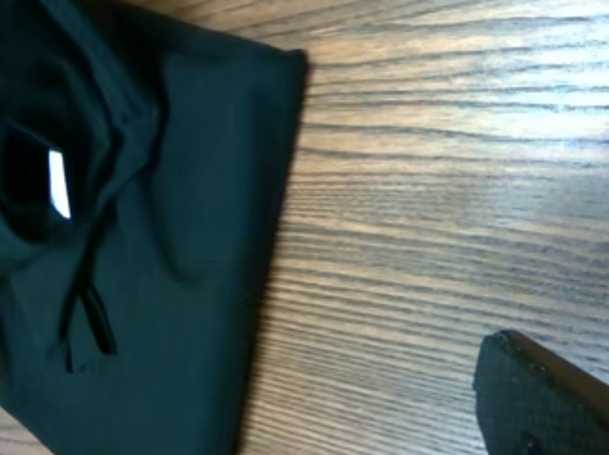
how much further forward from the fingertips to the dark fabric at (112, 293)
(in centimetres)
14.0
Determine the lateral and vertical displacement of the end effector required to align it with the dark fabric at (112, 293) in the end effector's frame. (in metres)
left: 0.054 / down: 0.100
